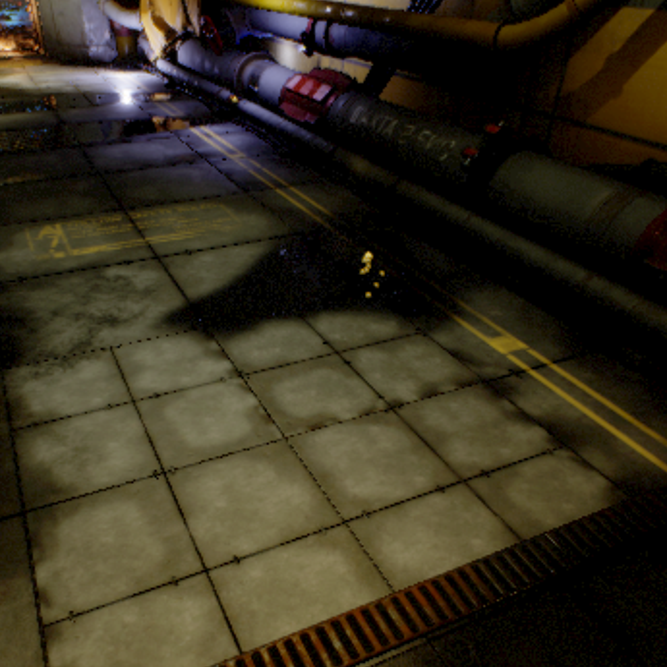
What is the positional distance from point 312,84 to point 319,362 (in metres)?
6.50

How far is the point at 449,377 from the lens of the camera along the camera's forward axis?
435 cm

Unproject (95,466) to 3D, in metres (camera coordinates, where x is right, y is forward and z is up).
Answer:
(-1.36, 3.37, -0.77)

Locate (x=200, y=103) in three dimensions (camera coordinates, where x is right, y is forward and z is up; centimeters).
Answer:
(-261, 1236, 433)

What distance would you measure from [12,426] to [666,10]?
6.39 metres

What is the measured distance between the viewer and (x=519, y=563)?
2926mm

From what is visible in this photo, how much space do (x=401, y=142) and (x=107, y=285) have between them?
4.04 metres

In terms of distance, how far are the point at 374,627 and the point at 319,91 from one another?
830 centimetres

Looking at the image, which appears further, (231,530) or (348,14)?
(348,14)

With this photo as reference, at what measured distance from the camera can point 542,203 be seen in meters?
5.95

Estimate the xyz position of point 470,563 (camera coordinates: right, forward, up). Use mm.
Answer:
(653, 2911, -1114)

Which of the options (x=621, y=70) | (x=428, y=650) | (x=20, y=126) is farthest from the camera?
(x=20, y=126)

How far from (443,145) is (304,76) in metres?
3.74

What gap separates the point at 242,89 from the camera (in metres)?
11.8

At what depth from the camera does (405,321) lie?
503 centimetres

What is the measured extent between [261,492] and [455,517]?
1032 mm

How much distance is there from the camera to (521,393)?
4.22 m

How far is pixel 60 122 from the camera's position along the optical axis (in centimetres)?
1072

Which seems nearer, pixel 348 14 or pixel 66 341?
pixel 66 341

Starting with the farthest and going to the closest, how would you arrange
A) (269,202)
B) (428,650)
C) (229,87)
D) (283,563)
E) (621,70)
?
(229,87) → (269,202) → (621,70) → (283,563) → (428,650)

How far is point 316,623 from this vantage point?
2.58 meters

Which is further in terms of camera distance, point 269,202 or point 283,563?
point 269,202

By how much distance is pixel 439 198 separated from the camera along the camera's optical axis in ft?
22.1
